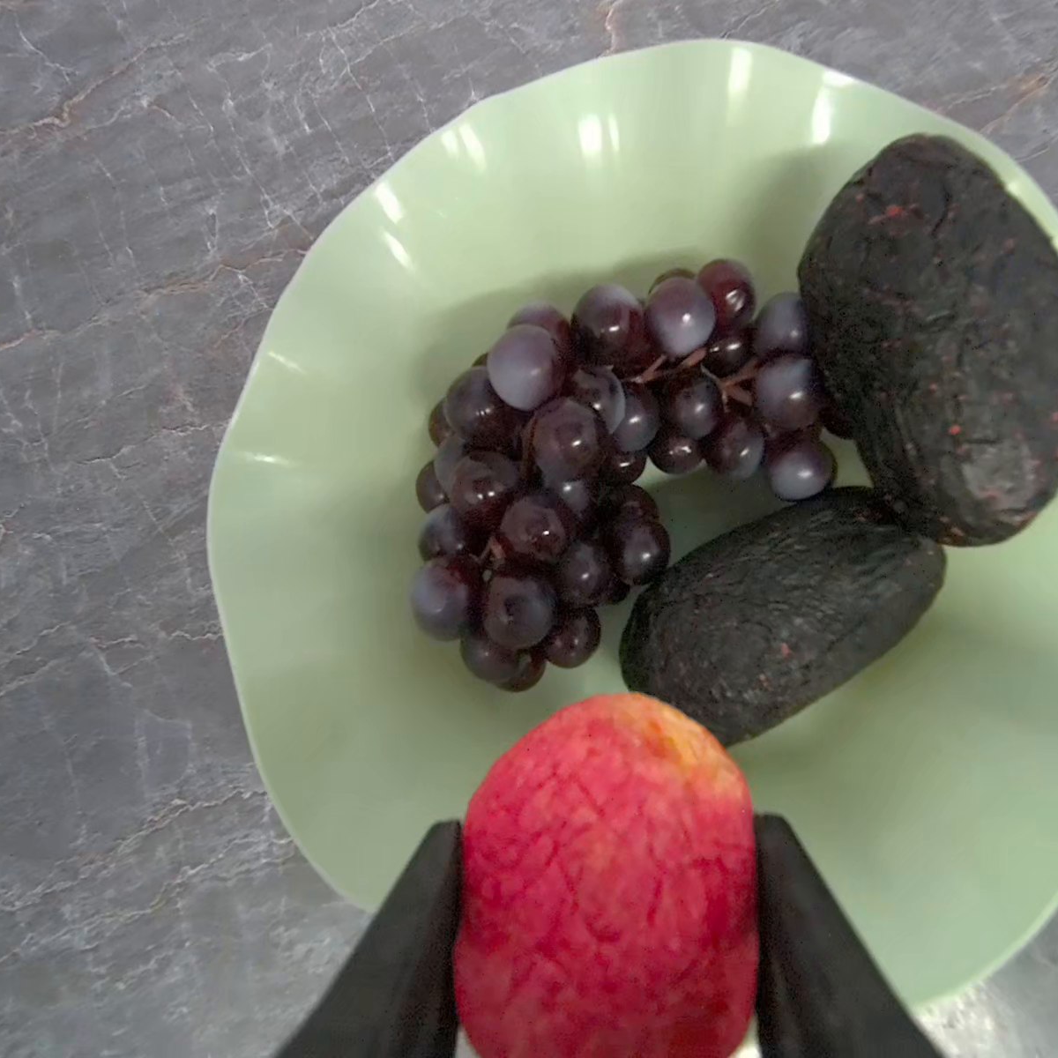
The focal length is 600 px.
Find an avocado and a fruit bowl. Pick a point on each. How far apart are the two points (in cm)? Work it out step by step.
Avocado: at (940, 299), depth ≈ 12.2 cm
Fruit bowl: at (946, 780), depth ≈ 14.0 cm
Gap across the image ≈ 10.1 cm
Depth gap = 14.0 − 12.2 = 1.8 cm
Distance = √(gap across the image² + depth gap²) = √(10.1² + 1.8²) = 10.3 cm
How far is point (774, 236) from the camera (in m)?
0.181
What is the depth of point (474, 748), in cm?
16.1
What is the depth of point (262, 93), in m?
0.242
